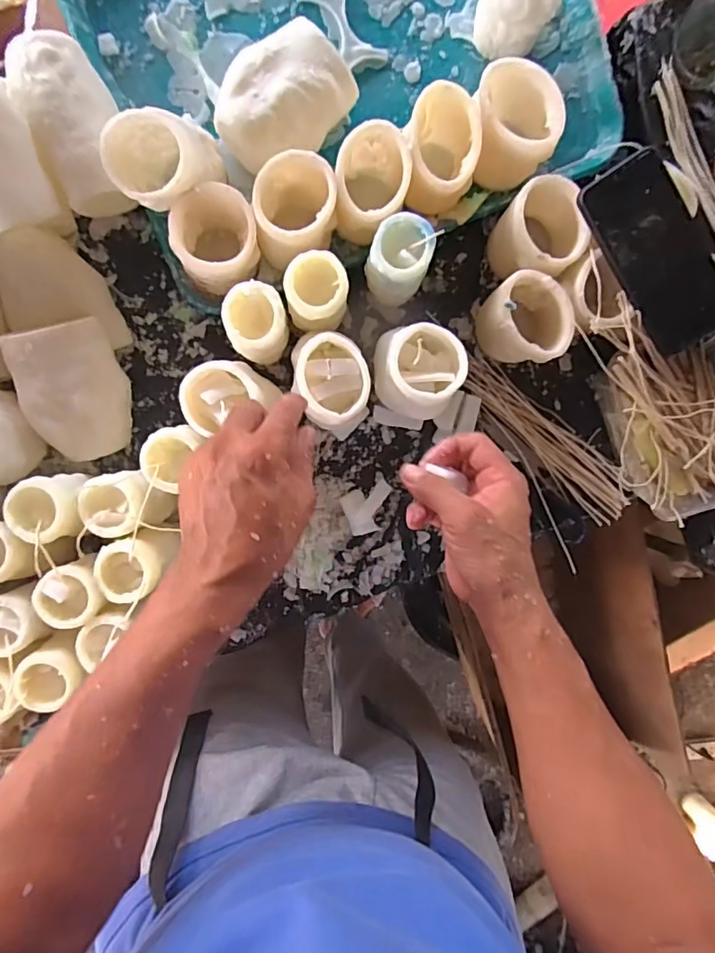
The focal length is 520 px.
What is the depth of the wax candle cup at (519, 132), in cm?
45.0
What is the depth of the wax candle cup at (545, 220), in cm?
47.1
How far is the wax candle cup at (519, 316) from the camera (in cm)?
48.1
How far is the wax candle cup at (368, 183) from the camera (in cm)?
45.7
